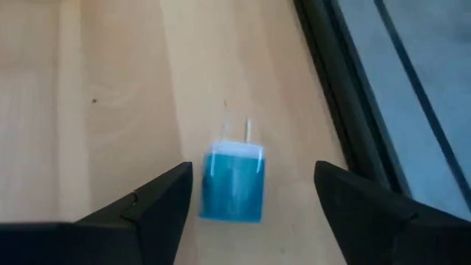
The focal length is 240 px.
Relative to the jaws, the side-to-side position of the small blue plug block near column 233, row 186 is 1.1 centimetres to the left.
